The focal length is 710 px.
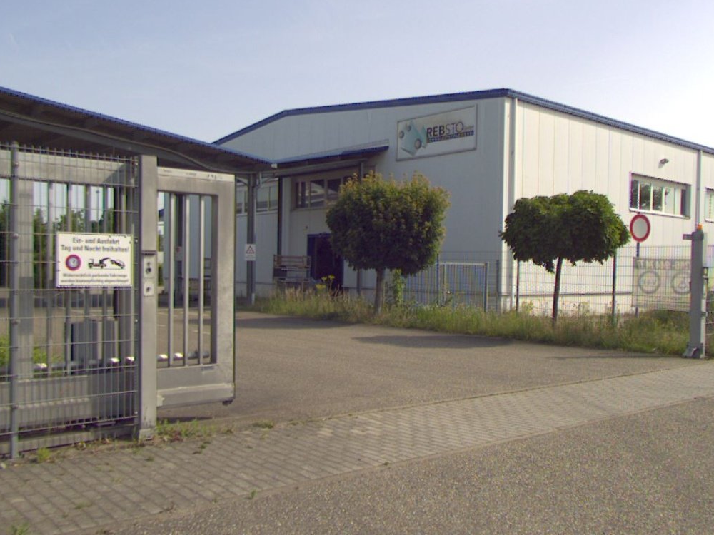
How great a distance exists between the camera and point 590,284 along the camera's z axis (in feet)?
94.5

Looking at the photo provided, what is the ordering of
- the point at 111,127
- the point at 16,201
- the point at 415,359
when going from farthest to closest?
the point at 111,127
the point at 415,359
the point at 16,201

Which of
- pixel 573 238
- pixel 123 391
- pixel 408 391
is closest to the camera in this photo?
pixel 123 391

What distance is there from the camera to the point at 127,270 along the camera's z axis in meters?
5.61

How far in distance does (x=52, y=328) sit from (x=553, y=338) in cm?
1176

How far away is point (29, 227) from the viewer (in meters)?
5.28

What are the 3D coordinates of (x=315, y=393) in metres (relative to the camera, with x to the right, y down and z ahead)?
(-0.46, 1.35, 7.88)

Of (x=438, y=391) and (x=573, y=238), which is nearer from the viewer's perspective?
(x=438, y=391)

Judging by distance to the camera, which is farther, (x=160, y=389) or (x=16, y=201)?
(x=160, y=389)

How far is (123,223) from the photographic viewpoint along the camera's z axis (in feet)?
19.0

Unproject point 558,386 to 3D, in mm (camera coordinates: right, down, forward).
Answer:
(2535, 1453, 9036)

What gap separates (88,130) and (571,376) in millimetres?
17703

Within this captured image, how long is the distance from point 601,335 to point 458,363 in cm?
506

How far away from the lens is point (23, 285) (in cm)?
528

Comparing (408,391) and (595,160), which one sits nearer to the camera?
(408,391)

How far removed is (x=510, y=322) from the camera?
1653 centimetres

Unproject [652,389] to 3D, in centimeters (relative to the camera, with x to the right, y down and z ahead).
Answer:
(374, 149, 913)

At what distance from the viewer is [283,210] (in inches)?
1370

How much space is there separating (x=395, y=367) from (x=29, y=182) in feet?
20.4

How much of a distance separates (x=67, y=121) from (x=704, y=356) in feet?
63.3

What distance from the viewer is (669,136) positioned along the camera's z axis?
108 feet

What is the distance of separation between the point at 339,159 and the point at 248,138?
10.0 m

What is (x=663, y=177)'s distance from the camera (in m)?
33.3
